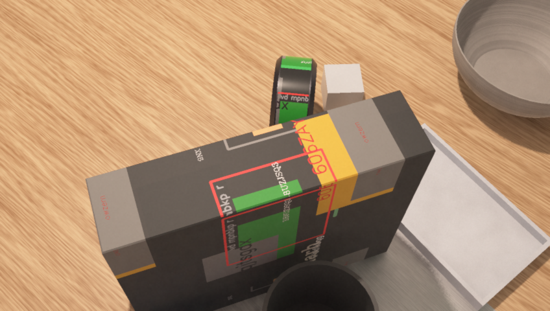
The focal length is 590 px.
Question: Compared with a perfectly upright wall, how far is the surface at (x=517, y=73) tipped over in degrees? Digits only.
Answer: 90

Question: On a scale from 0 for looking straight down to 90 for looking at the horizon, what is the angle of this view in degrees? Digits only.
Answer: 32

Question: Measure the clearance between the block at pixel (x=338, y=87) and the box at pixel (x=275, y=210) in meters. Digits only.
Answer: 0.10

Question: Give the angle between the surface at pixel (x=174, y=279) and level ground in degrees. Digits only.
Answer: 90

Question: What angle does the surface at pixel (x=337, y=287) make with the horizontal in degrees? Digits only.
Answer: 90

